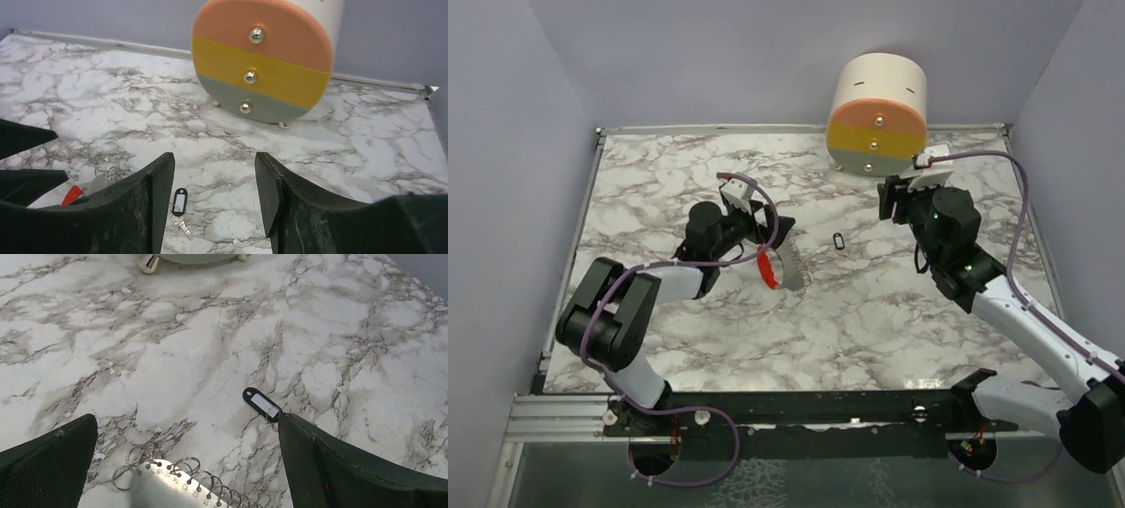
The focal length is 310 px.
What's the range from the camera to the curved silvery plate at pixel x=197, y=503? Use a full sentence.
The z-distance from the camera to the curved silvery plate at pixel x=197, y=503 is 10.1 in.
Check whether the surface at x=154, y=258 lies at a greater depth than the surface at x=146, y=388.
yep
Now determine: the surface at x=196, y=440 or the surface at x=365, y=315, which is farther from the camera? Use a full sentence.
Of the surface at x=196, y=440 and the surface at x=365, y=315, the one sitting further away is the surface at x=365, y=315.
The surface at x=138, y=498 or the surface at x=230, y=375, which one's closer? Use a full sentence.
Out of the surface at x=230, y=375 and the surface at x=138, y=498, closest to the camera is the surface at x=138, y=498.
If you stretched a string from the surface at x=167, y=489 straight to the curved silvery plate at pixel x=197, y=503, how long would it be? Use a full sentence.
In the real scene, the surface at x=167, y=489 and the curved silvery plate at pixel x=197, y=503 are separated by 1.1 in, point to point.
